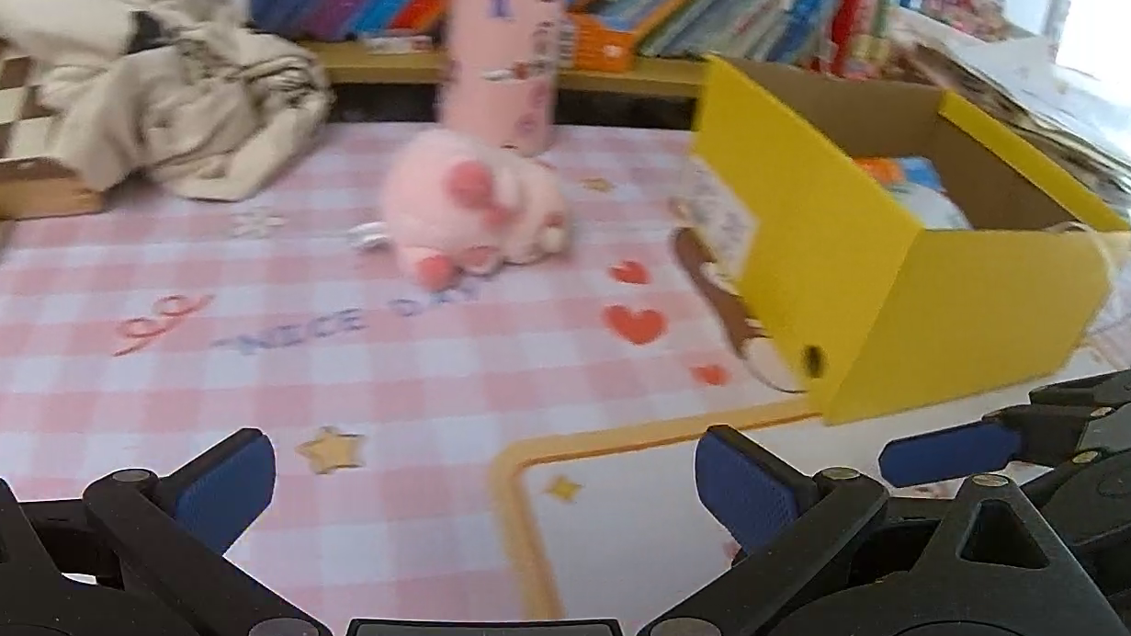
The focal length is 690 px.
- Suppose a robot must pull the beige cloth at (211, 108), not push it, so it ends up further off-centre in the image. Which side of the beige cloth at (211, 108) should the gripper hold, left or right?
= left
- Is the pixel column number of the beige cloth at (211, 108) higher than that of the image's centre column?
= no
